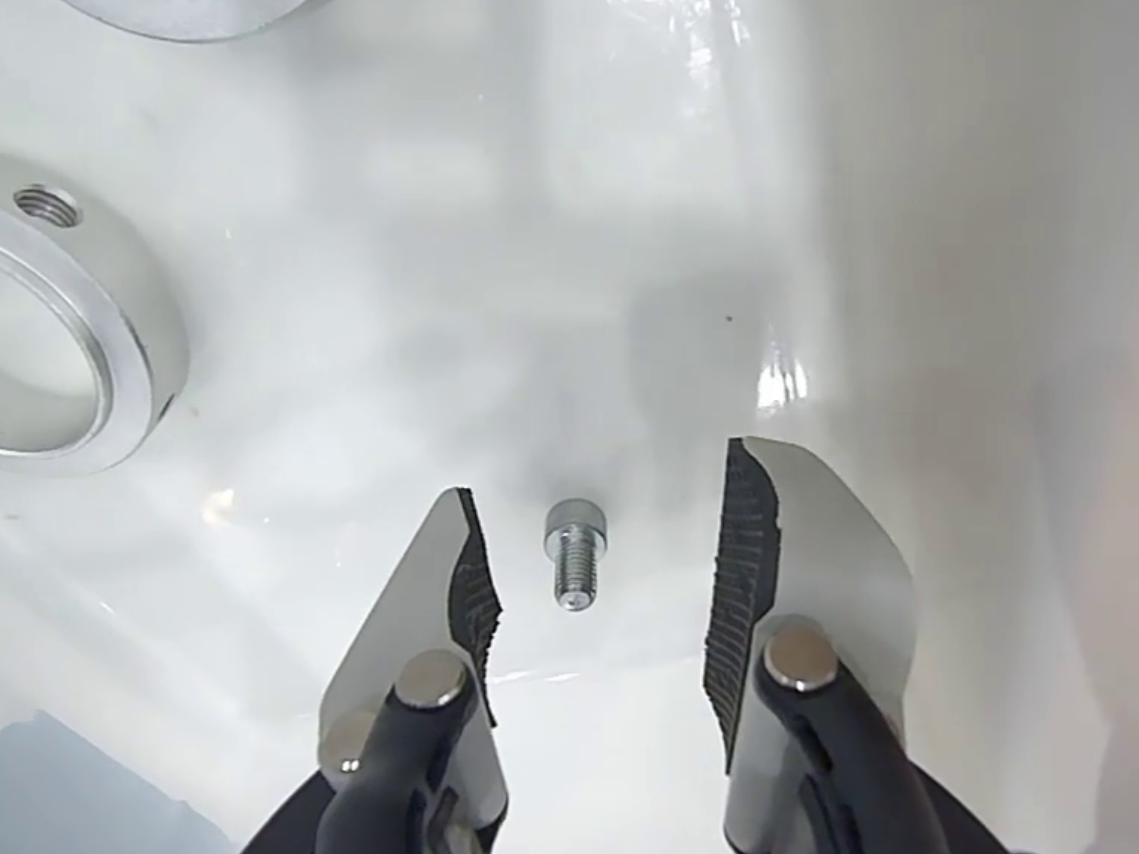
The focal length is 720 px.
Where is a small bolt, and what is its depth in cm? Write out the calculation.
Pixel: (575, 523)
Endpoints: (574, 499), (574, 611)
Span in the image = 611 - 499 = 112 px
Actual span ≈ 2.3 cm
Distance = focal length * actual span / span in the image = 720 * 2.3 / 112 = 14.8 cm
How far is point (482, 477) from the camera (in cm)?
14.2
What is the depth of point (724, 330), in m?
0.121
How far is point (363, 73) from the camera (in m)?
0.095
